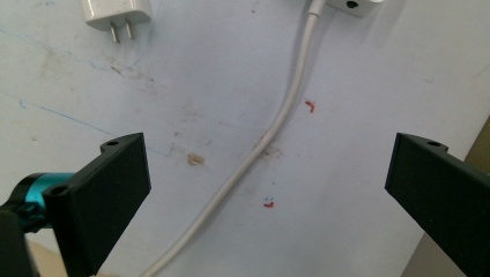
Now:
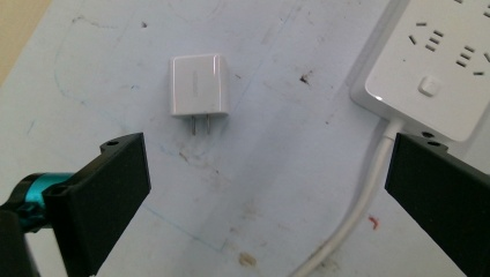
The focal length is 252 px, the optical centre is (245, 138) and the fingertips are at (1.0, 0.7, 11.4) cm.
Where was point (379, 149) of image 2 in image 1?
[305, 28]
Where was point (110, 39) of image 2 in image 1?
out of view
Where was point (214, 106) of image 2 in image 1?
[126, 4]
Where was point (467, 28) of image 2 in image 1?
out of view
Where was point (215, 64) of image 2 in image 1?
out of view
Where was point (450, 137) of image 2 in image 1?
[373, 1]
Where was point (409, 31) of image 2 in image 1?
out of view
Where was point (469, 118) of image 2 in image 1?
out of view
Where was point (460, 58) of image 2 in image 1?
out of view
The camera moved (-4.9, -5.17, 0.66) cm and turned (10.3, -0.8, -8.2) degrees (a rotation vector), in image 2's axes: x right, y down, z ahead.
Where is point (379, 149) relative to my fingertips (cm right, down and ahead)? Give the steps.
Match in image 1: (305, 28)
Lens distortion: small
Without the rotation = (305, 28) rotated by (-10.3, 0.8, 8.2) degrees = (316, 87)
Parallax in x = 316 − 379 = -63 px
Pixels from centre = 316 − 245 = 71 px
Depth = (focal length × move right − pixels from centre × move ahead) ÷ parallax = (252 × (-4.9) − 71 × 0.66) ÷ (-63) = (-1234.8 − 46.86) ÷ (-63) = -1281.66 ÷ (-63) = 20.3 cm
Right of the camera = (x − centre x) × depth ÷ focal length = (379 − 245) × 20.3 ÷ 252 = 10.8 cm
Down from the camera = (y − centre y) × depth ÷ focal length = (149 − 138) × 20.3 ÷ 252 = 0.9 cm
From the fingertips = (right, down, depth) − fingertips = (10.8, 0.9, 20.3) − (1.0, 0.7, 11.4) = (9.8, 0.2, 8.9) cm
Between the fingers? no
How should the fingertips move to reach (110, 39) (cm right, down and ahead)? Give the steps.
Match in image 1: out of view, so can't triangulate
Depth ≈ 23.4 cm
Right of the camera ≈ -12.7 cm
Down from the camera ≈ -9.3 cm
From the fingertips = (right, down, depth) − fingertips = (-12.7, -9.3, 23.4) − (1.0, 0.7, 11.4) = (-13.7, -10.0, 12.0) cm
Between the fingers? no
